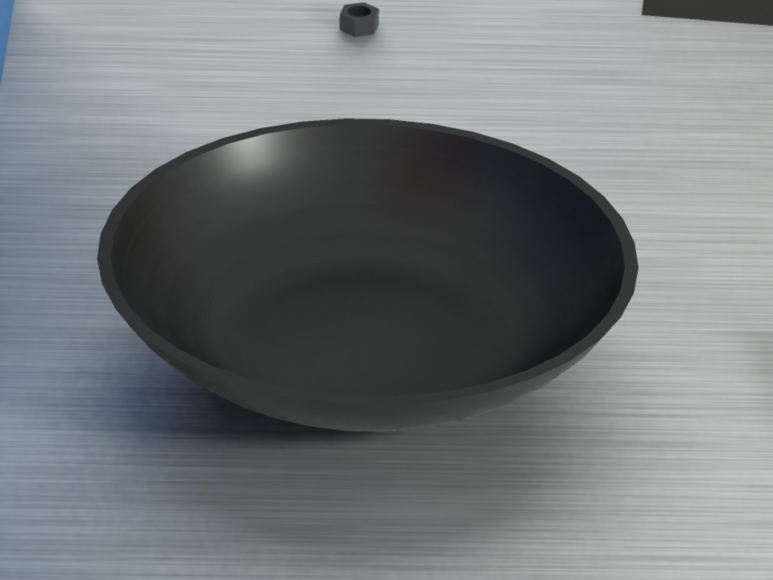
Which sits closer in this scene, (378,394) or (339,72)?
(378,394)

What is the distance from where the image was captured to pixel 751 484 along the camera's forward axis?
620 millimetres

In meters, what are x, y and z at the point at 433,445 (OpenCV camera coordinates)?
(0.010, 0.033, 0.629)

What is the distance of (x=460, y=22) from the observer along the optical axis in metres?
0.795

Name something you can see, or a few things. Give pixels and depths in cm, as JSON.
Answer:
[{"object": "nut", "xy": [359, 19], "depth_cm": 78.3}]

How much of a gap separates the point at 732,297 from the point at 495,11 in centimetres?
15.1

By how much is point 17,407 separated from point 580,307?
0.126 meters

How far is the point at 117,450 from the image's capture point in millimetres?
624

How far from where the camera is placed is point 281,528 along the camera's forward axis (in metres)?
0.603

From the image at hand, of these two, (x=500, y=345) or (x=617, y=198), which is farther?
(x=617, y=198)

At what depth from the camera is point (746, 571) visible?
0.595 m

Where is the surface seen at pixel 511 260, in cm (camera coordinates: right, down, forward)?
(2.9, -0.7, 67.5)

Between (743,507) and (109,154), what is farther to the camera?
(109,154)

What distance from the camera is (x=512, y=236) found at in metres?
0.678

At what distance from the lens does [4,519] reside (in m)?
0.603

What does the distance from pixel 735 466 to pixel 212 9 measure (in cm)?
23.9

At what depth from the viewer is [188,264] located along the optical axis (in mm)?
667

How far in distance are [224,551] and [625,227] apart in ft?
0.409
